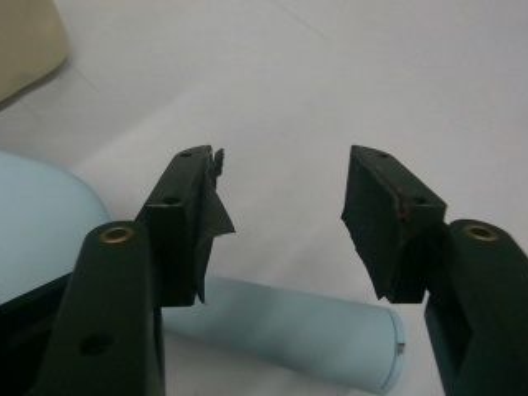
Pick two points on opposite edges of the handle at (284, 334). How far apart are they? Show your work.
Physical size ≈ 2.6 cm
Edges: (276, 364), (296, 291)
Size in pixels = sqrt((296 - 276)^2 + (364 - 291)^2) = 76 px
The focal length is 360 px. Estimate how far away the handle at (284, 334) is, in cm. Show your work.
Distance from the camera = focal length * physical size / size in pixels = 360 * 2.6 / 76 = 12.3 cm
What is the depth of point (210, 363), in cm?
14.0
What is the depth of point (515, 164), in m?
0.191
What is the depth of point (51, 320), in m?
0.067
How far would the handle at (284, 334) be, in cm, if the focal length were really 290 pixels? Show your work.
Distance from the camera = focal length * physical size / size in pixels = 290 * 2.6 / 76 = 9.9 cm
